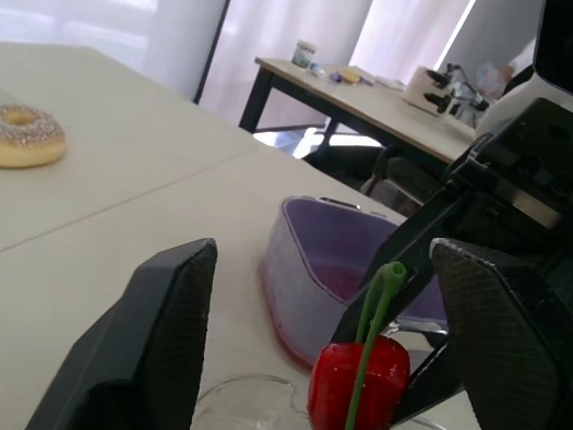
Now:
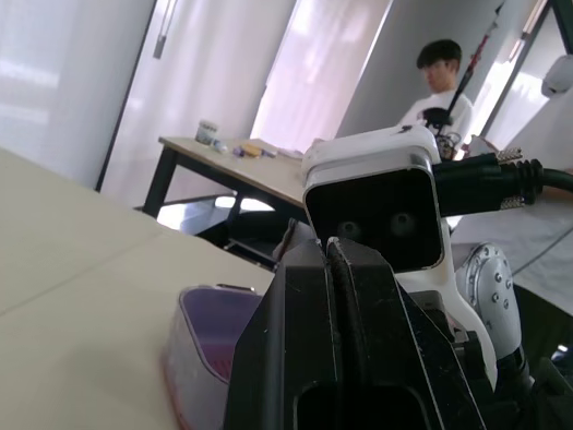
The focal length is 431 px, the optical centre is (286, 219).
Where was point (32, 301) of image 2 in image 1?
[135, 199]
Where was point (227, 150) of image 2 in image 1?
[324, 74]
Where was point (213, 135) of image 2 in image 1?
[310, 58]
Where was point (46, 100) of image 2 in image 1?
[148, 12]
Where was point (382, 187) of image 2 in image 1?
moved
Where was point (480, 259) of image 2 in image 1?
out of view
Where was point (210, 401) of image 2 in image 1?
[314, 314]
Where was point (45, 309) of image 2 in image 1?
[147, 208]
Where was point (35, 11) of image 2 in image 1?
out of view
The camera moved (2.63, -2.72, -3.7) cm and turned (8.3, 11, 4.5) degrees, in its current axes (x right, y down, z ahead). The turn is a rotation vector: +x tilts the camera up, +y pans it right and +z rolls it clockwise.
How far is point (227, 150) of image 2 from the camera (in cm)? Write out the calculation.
In image 1: (324, 74)
Lens distortion: small
Corrected for the turn = (324, 74) rotated by (-8.3, -11, -4.5) degrees = (232, 141)
Shift in y = 141 − 150 = -9 px, too small to triangulate
Depth by eye ≈ 166.5 cm
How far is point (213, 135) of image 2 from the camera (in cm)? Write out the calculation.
In image 1: (310, 58)
Lens distortion: small
Corrected for the turn = (310, 58) rotated by (-8.3, -11, -4.5) degrees = (218, 127)
Shift in y = 127 − 135 = -8 px, too small to triangulate
Depth by eye ≈ 157.0 cm
